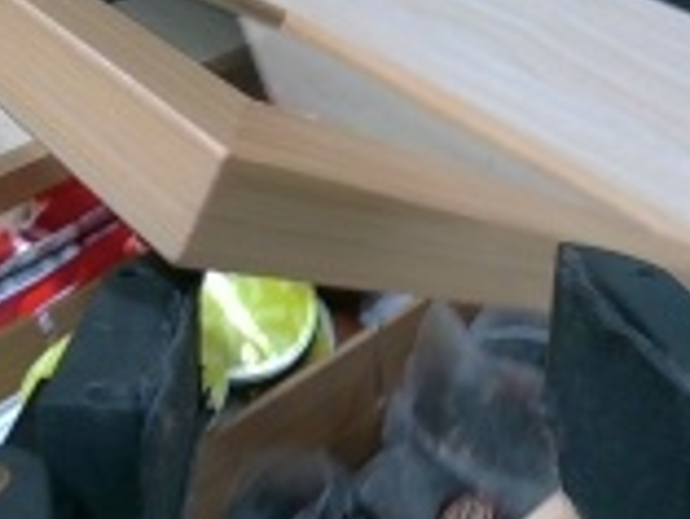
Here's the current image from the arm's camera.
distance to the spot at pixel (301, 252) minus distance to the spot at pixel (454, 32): -437 mm
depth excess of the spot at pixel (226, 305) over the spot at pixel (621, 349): 197 mm
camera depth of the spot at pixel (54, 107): 107 mm
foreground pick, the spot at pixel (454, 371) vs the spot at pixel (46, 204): the spot at pixel (454, 371)
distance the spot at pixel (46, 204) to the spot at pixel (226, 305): 72 mm
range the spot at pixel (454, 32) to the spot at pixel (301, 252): 459 mm
